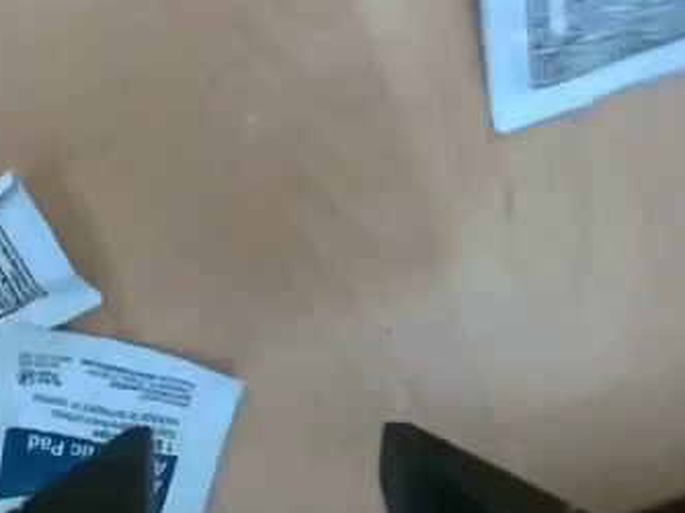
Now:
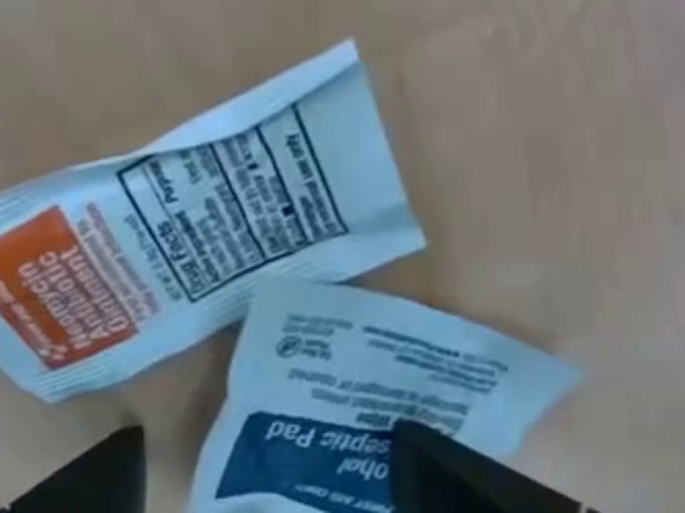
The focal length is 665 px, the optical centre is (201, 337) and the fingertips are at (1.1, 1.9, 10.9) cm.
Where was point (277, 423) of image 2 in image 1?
[33, 436]
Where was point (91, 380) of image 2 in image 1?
out of view
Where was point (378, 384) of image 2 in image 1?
[102, 406]
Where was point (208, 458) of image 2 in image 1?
out of view
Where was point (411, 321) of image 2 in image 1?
[113, 354]
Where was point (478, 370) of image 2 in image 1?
[174, 388]
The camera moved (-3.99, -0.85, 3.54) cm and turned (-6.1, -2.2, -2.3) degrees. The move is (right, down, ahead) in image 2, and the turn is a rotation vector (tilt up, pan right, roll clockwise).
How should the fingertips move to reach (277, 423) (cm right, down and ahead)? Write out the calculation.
Match in image 1: (33, 436)
Lens distortion: small
With the camera's turn undone = (33, 436) rotated by (6.1, 2.2, 2.3) degrees = (59, 358)
Shift in x = 59 − 277 = -218 px
Pixels from centre = 59 − 201 = -142 px
Depth = (focal length × move right − pixels from centre × move ahead) ÷ shift = (665 × (-3.99) − (-142) × 3.54) ÷ (-218) = (-2653.35 − (-502.68)) ÷ (-218) = -2150.67 ÷ (-218) = 9.9 cm
Right of the camera = (x − centre x) × depth ÷ focal length = (277 − 201) × 9.9 ÷ 665 = 1.1 cm
Down from the camera = (y − centre y) × depth ÷ focal length = (423 − 337) × 9.9 ÷ 665 = 1.3 cm
From the fingertips = (right, down, depth) − fingertips = (1.1, 1.3, 9.9) − (1.1, 1.9, 10.9) = (0.0, -0.6, -1.0) cm
Would the fingertips close on that exact spot? yes
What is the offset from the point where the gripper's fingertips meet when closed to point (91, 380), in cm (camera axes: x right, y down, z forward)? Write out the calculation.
Match in image 1: out of view, so can't triangulate
Estimated depth ≈ 9.2 cm
Right of the camera = (x − centre x) × depth ÷ focal length = (91 − 201) × 9.2 ÷ 665 = -1.5 cm
Down from the camera = (y − centre y) × depth ÷ focal length = (380 − 337) × 9.2 ÷ 665 = 0.6 cm
From the fingertips = (right, down, depth) − fingertips = (-1.5, 0.6, 9.2) − (1.1, 1.9, 10.9) = (-2.6, -1.3, -1.7) cm
Would the fingertips close on that exact spot? maybe
